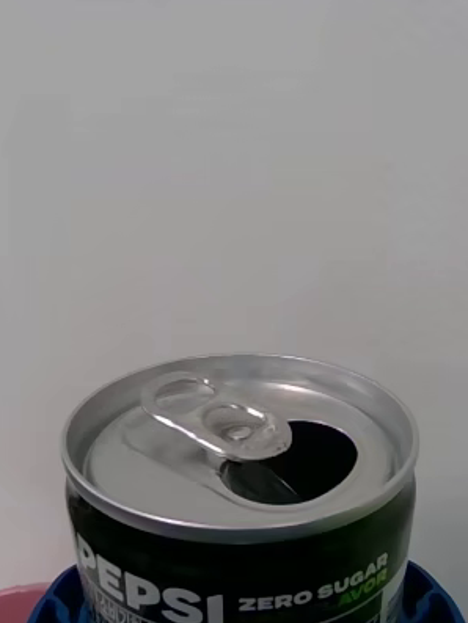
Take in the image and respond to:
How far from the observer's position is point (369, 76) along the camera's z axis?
165 mm

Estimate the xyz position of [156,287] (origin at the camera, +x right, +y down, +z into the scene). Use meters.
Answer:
(-0.029, -0.008, 0.229)

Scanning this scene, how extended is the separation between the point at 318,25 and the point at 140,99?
0.07 meters

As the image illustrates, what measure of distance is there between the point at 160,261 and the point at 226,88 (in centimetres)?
6.4

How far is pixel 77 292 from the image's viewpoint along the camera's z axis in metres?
0.25

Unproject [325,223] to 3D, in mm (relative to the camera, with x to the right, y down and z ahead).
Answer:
(27, -26, 184)

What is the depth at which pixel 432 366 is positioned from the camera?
17.9 cm

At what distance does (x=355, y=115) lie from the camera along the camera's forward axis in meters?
0.17

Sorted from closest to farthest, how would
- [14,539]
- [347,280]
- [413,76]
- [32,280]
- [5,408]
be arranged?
[413,76] < [347,280] < [32,280] < [5,408] < [14,539]

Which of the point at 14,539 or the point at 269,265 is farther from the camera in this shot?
the point at 14,539

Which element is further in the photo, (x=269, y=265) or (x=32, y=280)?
(x=32, y=280)

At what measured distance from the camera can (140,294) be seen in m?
0.23

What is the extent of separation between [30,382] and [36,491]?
0.230 ft

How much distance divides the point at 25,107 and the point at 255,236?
0.11 metres

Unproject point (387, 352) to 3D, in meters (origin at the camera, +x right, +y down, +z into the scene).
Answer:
(0.046, 0.013, 0.186)

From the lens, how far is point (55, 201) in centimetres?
24.4

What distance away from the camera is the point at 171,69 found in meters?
0.20

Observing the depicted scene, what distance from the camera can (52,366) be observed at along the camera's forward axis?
0.918ft

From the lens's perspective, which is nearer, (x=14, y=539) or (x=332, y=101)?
(x=332, y=101)

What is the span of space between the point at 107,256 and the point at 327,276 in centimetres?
9.2

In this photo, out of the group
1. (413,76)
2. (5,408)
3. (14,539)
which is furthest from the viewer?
(14,539)

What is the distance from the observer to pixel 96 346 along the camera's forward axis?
0.26 meters
